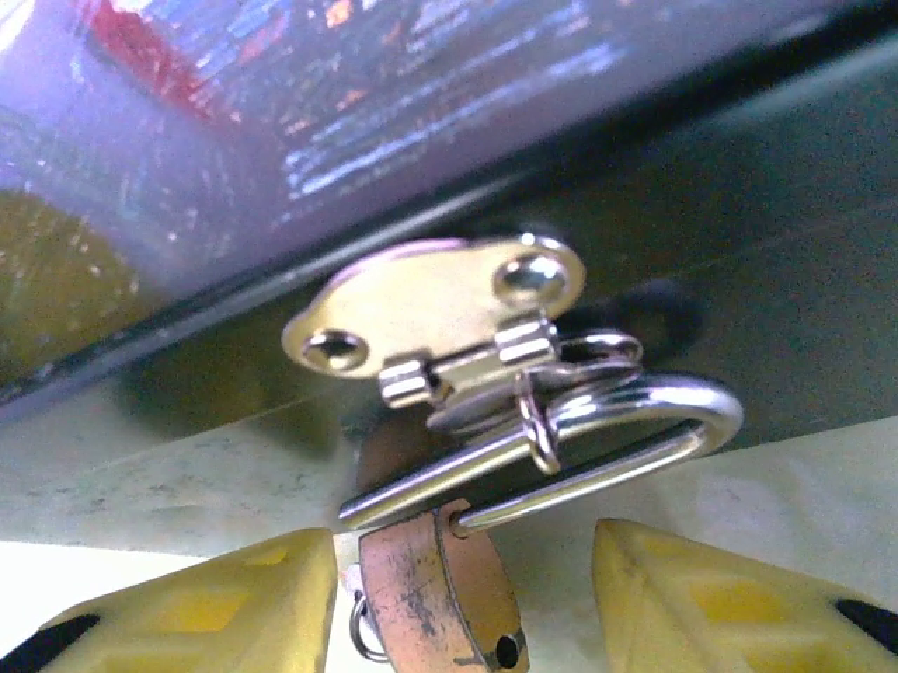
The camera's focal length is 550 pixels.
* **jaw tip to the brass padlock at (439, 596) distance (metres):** 0.009
